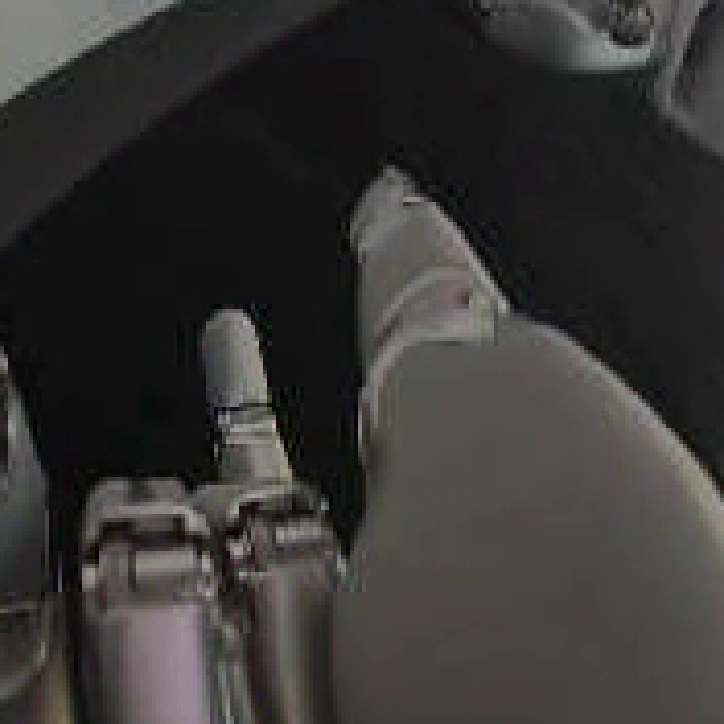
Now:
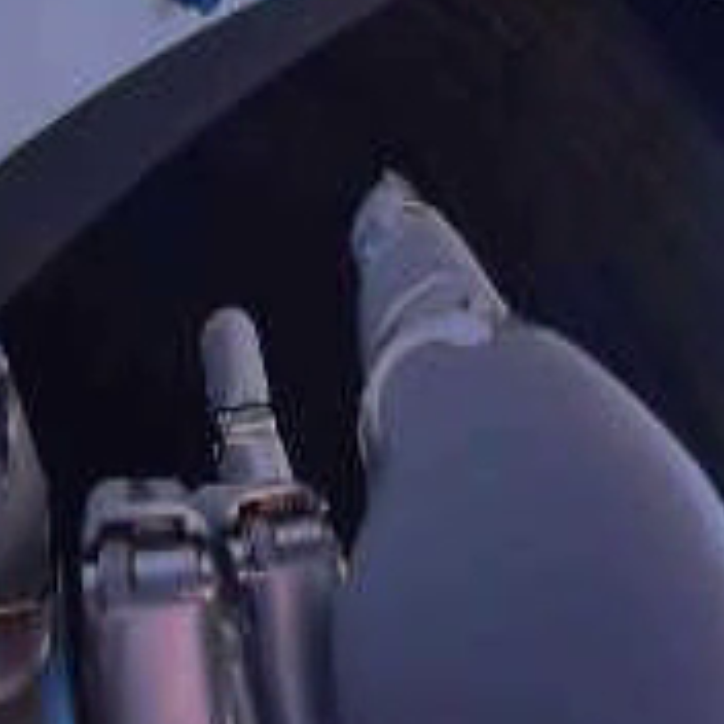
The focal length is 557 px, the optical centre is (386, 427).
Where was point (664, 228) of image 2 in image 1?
[645, 223]
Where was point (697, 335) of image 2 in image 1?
[677, 330]
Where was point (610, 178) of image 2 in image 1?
[592, 172]
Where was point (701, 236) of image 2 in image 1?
[682, 232]
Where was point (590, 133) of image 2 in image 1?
[572, 127]
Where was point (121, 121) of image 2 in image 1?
[80, 103]
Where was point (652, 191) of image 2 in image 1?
[633, 186]
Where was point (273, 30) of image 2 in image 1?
[240, 14]
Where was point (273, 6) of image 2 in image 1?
out of view
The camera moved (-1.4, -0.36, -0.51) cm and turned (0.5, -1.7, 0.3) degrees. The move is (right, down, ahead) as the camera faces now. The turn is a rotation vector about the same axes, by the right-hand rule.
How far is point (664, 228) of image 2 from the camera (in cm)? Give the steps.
In image 1: (645, 223)
Lens distortion: too large to triangulate
Estimated depth: about 159.2 cm
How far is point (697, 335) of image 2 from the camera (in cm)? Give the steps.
In image 1: (677, 330)
Lens distortion: too large to triangulate
Estimated depth: about 147.2 cm
